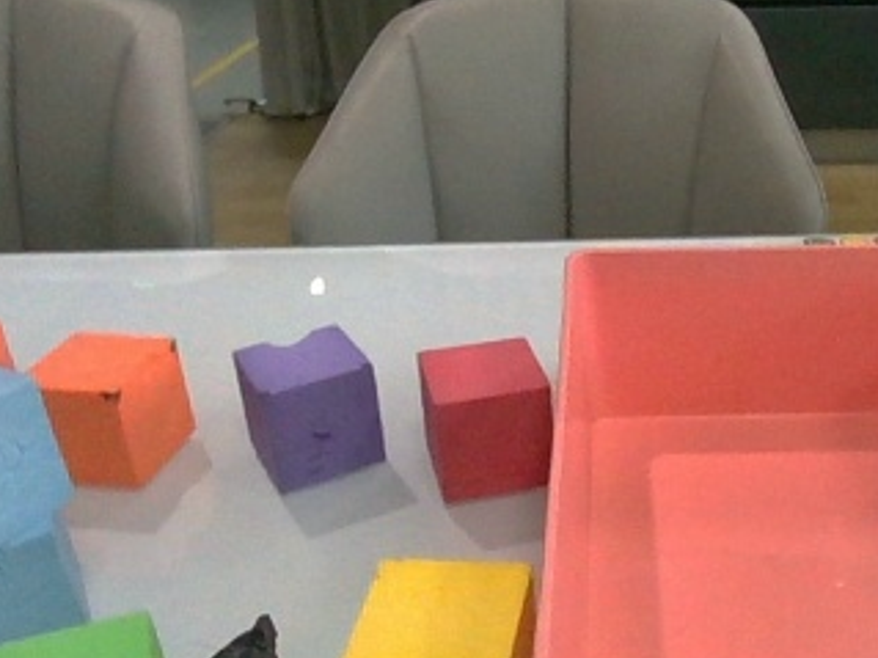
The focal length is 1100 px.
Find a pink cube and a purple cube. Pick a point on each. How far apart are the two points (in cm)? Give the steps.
Pink cube: pixel (483, 392), depth ≈ 55.0 cm
Purple cube: pixel (312, 414), depth ≈ 56.9 cm
Difference in the image plane ≈ 9.2 cm
Depth difference = 56.9 − 55.0 = 1.9 cm
Straight-line distance = √(difference in the image plane² + depth difference²) = √(9.2² + 1.9²) = 9.4 cm
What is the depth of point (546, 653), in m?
0.322
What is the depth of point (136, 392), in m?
0.573
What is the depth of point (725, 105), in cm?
102.4
